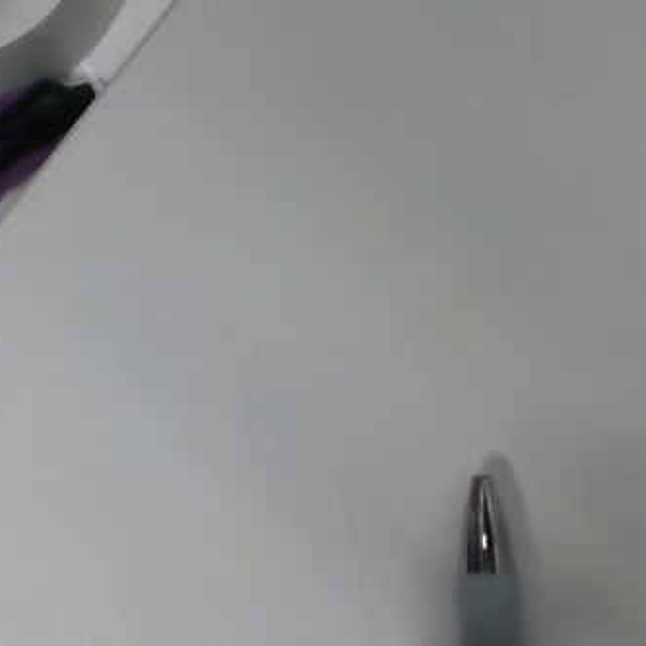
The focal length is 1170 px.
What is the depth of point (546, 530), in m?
0.208
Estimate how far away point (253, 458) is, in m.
0.216
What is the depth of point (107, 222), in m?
0.225
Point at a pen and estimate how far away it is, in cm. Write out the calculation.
Pixel: (491, 592)
Opposite edges: (455, 589), (521, 585)
Apparent size = √((521 - 455)² + (589 - 585)²) = 66 px
Real size ≈ 1.2 cm
Distance = focal length · real size / apparent size = 1170 · 1.2 / 66 = 21.3 cm
